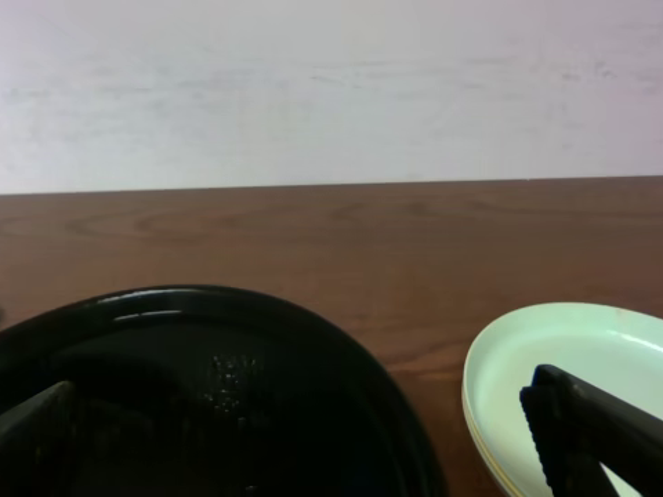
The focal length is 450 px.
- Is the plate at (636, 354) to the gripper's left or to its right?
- Right.
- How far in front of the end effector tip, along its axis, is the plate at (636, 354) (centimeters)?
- 17.3 centimeters.
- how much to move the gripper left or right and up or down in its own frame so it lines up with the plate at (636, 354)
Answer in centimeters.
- Right: 23.1 centimeters; down: 12.0 centimeters.
